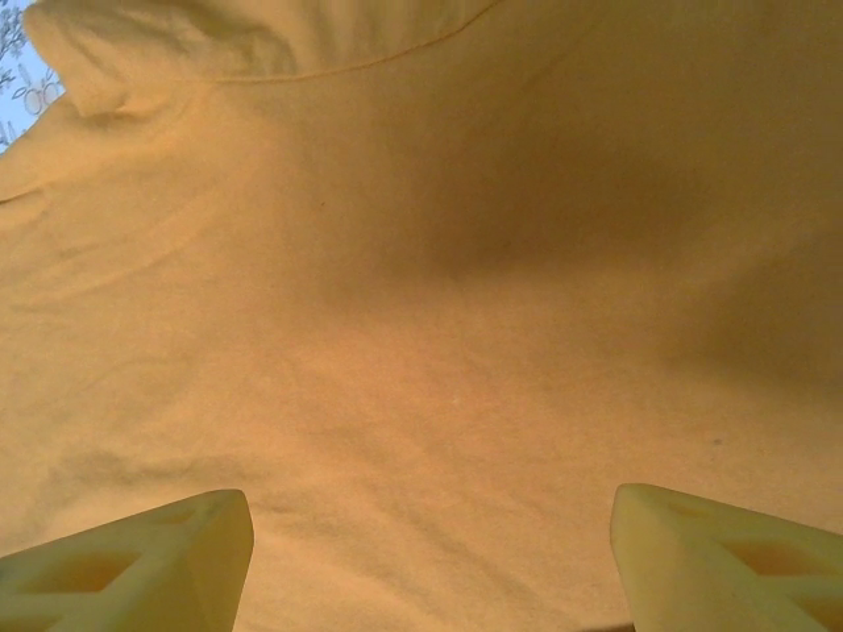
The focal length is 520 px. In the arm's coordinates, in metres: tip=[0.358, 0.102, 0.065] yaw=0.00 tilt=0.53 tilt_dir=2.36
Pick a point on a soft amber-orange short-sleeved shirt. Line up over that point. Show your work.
Soft amber-orange short-sleeved shirt: pixel (395, 263)
Going straight down, the gripper lands at: (500, 433)
Offset right in the image ~ -0.029 m
Offset up in the image ~ 0.046 m
Image right, in the arm's axes = (cos(yaw), sin(yaw)) = (cos(0.00), sin(0.00)) = (1.000, 0.000)
Image up, in the arm's axes = (-sin(yaw), cos(yaw)) = (0.000, 1.000)
Move = offset right * image right + offset up * image up = -0.029 * (1.000, 0.000) + 0.046 * (0.000, 1.000) = (-0.029, 0.046) m
New position = tip + move = (0.358, 0.102) + (-0.029, 0.046) = (0.329, 0.148) m
Length of the move = sqrt((-0.029)**2 + 0.046**2) = 0.054 m
Lined up before moving (within 0.02 m)? 0.054 >= 0.02, so no
